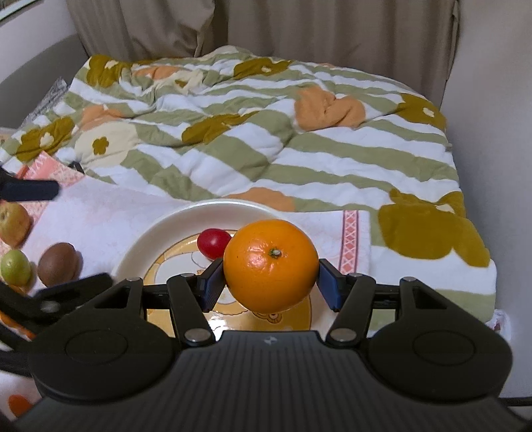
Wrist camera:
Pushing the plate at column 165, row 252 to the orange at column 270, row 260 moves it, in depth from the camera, closer
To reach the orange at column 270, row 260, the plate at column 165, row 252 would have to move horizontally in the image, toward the right.
